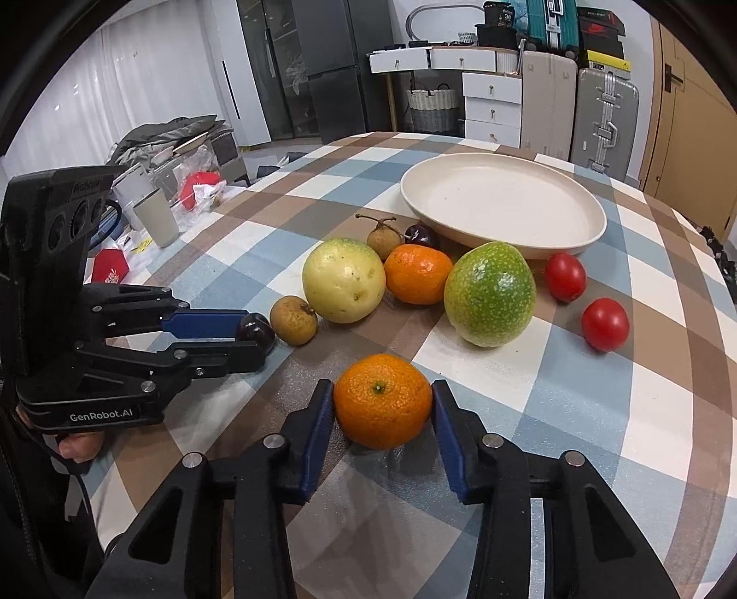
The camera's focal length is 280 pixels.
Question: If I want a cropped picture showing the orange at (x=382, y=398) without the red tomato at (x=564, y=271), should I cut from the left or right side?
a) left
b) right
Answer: b) right

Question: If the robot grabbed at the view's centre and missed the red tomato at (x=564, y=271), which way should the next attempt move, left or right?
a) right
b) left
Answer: a) right

